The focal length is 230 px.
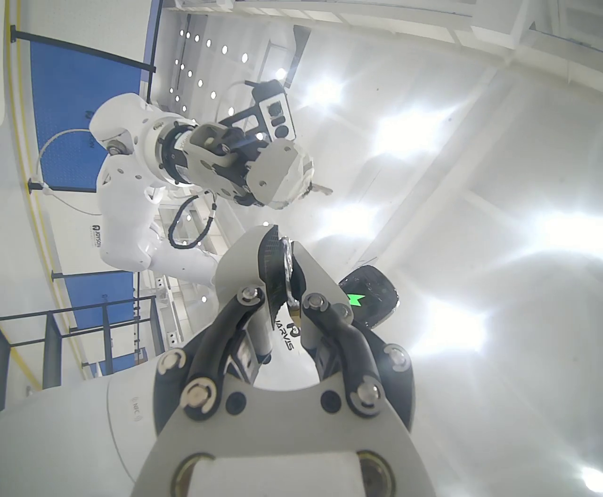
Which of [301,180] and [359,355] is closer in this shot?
[359,355]

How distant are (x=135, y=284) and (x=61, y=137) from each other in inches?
106.41

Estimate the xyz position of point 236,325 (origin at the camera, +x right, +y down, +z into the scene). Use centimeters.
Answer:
(-2.1, 3.0, 8.5)

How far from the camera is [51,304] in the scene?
3010 mm

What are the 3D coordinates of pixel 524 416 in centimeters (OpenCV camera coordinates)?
(238.4, 173.6, 204.3)

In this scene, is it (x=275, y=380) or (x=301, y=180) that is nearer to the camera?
(x=301, y=180)

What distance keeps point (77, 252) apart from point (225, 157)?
4.259 m

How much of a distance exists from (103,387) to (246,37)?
7.287 meters

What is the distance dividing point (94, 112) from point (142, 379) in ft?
9.737

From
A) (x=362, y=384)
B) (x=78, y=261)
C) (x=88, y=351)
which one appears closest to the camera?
(x=362, y=384)

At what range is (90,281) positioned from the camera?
358.7cm

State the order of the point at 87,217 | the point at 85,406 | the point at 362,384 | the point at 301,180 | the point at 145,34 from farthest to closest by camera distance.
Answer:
the point at 87,217 > the point at 145,34 > the point at 85,406 > the point at 301,180 > the point at 362,384

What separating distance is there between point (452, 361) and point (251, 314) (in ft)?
11.498

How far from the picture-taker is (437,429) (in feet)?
8.865

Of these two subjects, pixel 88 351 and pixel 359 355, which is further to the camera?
pixel 88 351

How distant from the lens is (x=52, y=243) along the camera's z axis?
2911 millimetres

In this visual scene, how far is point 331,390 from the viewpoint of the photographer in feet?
0.215

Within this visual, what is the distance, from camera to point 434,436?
107.07 inches

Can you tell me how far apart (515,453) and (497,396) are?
1.984ft

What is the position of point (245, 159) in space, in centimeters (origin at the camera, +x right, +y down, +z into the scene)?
(-4.9, -9.1, 22.9)

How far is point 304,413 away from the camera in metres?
0.060

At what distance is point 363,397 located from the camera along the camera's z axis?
0.198ft

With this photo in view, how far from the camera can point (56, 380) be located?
144.8 centimetres
